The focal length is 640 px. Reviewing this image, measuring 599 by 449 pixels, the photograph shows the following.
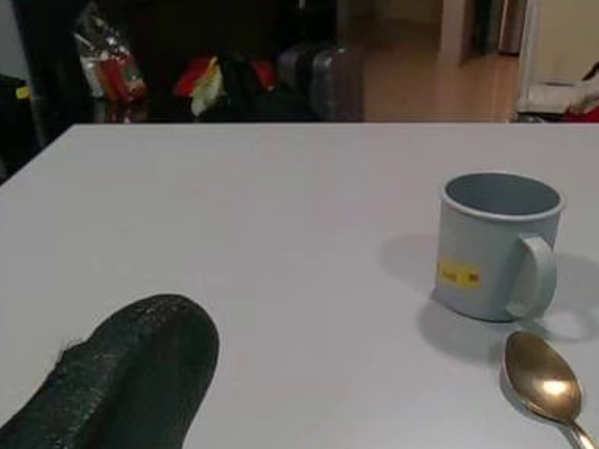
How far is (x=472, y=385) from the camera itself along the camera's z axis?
14.09 inches

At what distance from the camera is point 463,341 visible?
15.60 inches

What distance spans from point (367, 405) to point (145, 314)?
0.282 metres

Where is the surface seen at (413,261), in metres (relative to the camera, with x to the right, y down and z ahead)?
(0.089, 0.029, 0.493)

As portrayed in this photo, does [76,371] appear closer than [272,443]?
Yes

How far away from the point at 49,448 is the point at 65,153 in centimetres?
75.2

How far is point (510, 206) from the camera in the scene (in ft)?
1.467

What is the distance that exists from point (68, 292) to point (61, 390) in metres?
0.426

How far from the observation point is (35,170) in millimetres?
715

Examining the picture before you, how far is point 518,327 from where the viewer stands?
0.406 m

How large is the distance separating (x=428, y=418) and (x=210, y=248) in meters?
0.252

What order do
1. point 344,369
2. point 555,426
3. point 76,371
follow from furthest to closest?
point 344,369 > point 555,426 > point 76,371

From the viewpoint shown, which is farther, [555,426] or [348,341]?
[348,341]

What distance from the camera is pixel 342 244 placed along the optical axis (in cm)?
52.6

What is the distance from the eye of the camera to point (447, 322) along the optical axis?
1.369 feet

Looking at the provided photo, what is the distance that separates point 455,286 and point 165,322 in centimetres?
35.1

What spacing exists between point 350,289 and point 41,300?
21.7 cm

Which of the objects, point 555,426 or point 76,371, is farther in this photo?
point 555,426

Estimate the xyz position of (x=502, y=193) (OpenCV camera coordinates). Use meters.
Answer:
(0.145, -0.022, 0.449)

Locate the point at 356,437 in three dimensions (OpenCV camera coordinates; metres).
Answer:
(0.030, 0.111, 0.326)

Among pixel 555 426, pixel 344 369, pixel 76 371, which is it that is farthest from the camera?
pixel 344 369

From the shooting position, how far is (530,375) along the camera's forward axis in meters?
0.339

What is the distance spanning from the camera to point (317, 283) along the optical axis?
47.0cm
